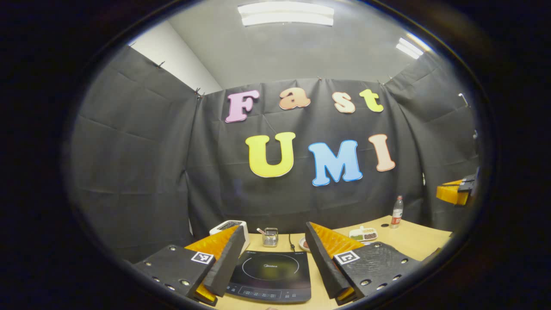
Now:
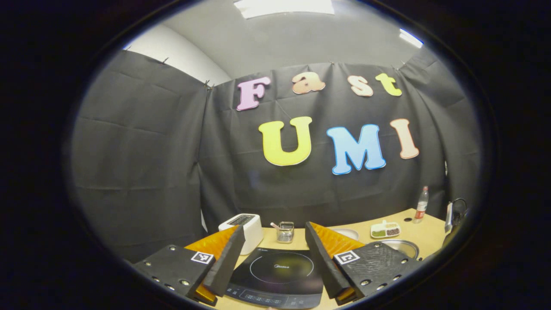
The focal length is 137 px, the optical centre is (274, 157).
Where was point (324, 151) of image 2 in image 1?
[305, 164]
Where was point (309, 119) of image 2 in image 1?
[293, 135]
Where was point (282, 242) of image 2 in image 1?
[268, 246]
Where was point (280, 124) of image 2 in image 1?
[266, 138]
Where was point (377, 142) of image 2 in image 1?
[355, 156]
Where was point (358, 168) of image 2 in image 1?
[336, 180]
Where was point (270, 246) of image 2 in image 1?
[257, 249]
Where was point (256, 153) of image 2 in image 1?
[242, 164]
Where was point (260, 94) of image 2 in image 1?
[248, 108]
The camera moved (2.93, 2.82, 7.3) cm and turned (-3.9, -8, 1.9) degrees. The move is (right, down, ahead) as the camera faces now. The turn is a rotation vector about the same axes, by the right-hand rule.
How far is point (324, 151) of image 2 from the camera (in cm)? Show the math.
Same point in image 1: (305, 164)
Lens distortion: small
Corrected for the turn = (305, 164) rotated by (3.9, 8, -1.9) degrees = (326, 153)
Parallax in x = 326 - 324 = 2 px, too small to triangulate
Depth by eye: about 80.4 cm
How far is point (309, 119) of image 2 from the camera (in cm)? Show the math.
Same point in image 1: (293, 135)
Lens distortion: too large to triangulate
Depth by eye: about 85.1 cm
